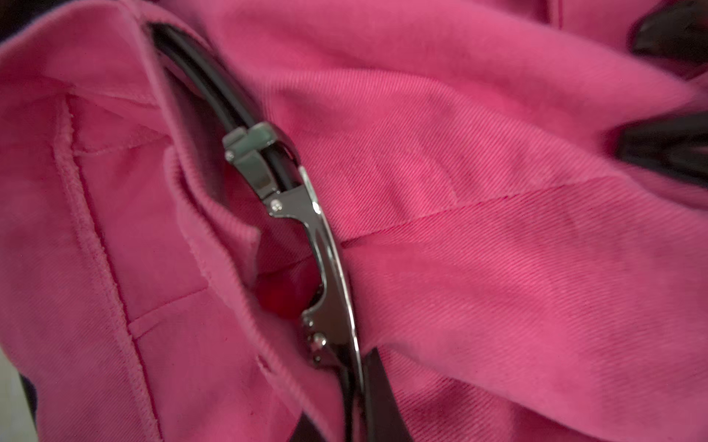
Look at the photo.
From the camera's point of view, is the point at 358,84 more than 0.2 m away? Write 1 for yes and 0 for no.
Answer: 0
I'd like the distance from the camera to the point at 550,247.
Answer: Approximately 0.084 m.
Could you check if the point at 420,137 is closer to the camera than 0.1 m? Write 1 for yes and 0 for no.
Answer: 1
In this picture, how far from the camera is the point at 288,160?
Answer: Maybe 0.081 m.
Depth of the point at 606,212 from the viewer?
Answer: 0.076 m, roughly.
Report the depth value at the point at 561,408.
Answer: Estimated at 0.085 m.
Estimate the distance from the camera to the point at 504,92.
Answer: Estimated at 0.083 m.
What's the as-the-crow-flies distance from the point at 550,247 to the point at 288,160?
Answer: My estimate is 0.091 m.
